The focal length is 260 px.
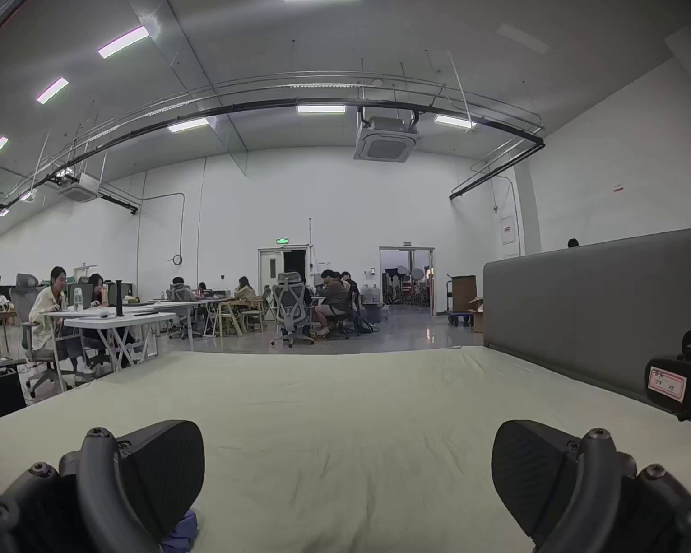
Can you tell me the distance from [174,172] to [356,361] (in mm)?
9033

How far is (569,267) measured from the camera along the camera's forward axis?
0.771m

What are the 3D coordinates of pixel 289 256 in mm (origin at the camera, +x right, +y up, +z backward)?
(-1597, 584, -7294)

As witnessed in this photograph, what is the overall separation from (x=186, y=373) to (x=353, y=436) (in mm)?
879

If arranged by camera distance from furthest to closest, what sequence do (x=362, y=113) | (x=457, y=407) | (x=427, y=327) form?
(x=427, y=327), (x=362, y=113), (x=457, y=407)

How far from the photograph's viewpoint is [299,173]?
24.100 ft

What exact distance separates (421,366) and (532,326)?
0.578m

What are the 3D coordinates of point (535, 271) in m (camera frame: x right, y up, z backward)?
(0.878, 0.039, -0.983)

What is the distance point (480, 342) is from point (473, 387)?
137.61 inches

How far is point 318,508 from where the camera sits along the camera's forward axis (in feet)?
1.010

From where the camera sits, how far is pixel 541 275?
0.943m

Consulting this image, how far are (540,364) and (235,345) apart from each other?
4.149 meters

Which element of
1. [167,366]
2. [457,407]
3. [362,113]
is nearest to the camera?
[457,407]

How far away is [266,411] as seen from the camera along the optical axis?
2.264 ft

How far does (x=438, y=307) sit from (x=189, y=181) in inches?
348.70

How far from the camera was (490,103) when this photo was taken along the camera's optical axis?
442.9 centimetres

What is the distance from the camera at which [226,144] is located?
220.61 inches

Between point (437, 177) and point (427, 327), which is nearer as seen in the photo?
point (427, 327)

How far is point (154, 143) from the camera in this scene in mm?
5578

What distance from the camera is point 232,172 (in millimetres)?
7160

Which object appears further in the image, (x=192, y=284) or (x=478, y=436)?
(x=192, y=284)

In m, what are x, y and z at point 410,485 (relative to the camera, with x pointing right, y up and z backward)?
(0.120, -0.381, -0.359)

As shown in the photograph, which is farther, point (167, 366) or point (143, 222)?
point (143, 222)
